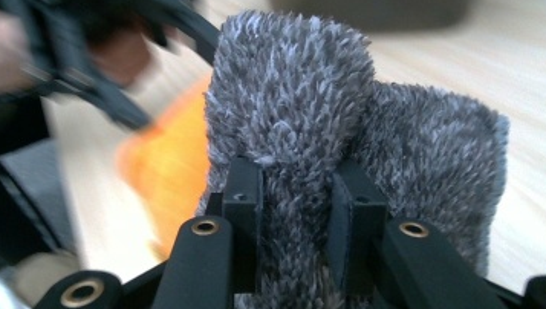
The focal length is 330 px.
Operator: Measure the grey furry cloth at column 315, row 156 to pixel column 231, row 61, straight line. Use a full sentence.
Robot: Pixel column 231, row 61 lies at a distance from the grey furry cloth at column 315, row 156 of about 1.3 in.
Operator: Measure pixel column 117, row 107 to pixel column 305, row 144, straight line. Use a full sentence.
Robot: Pixel column 305, row 144 lies at a distance from pixel column 117, row 107 of about 4.3 in.
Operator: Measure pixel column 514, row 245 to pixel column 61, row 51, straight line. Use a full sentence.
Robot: Pixel column 61, row 51 lies at a distance from pixel column 514, row 245 of about 10.6 in.
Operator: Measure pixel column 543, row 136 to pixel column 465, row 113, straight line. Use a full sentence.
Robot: Pixel column 465, row 113 lies at a distance from pixel column 543, row 136 of about 7.4 in.
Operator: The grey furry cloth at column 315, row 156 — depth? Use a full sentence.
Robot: The grey furry cloth at column 315, row 156 has a depth from the camera of 3.3 in.
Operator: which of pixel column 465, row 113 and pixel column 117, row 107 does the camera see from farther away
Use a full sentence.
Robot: Of the pair pixel column 465, row 113 and pixel column 117, row 107, the one farther out is pixel column 117, row 107.
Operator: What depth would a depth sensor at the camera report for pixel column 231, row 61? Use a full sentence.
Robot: The z-distance from the camera to pixel column 231, row 61 is 3.4 in.
